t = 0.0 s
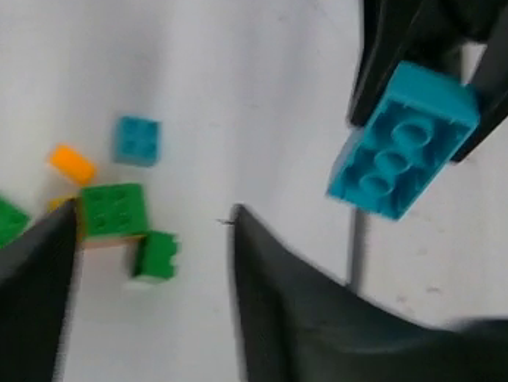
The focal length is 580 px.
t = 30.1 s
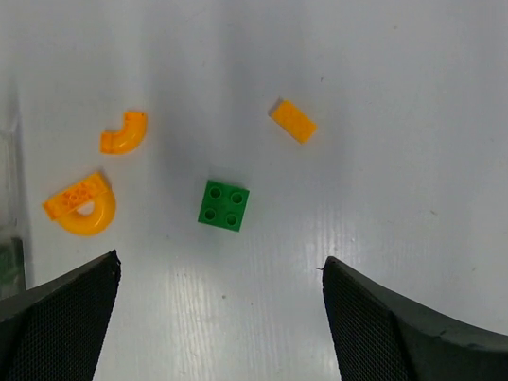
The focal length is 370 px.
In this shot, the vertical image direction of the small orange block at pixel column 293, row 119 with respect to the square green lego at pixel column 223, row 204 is up.
